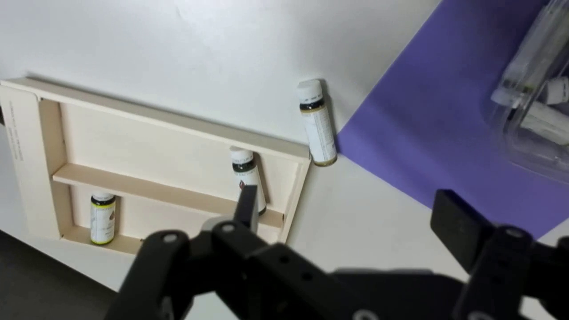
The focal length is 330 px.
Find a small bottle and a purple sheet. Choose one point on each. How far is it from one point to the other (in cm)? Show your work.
Small bottle: pixel (309, 90), depth ≈ 28.1 cm
Purple sheet: pixel (415, 134), depth ≈ 31.3 cm
Gap in the image plane ≈ 11.1 cm
Depth gap = 31.3 - 28.1 = 3.2 cm
Distance = √(gap in the image plane² + depth gap²) = √(11.1² + 3.2²) = 11.6 cm
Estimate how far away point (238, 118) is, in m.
0.317
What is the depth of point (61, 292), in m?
0.437
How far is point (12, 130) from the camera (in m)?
0.306
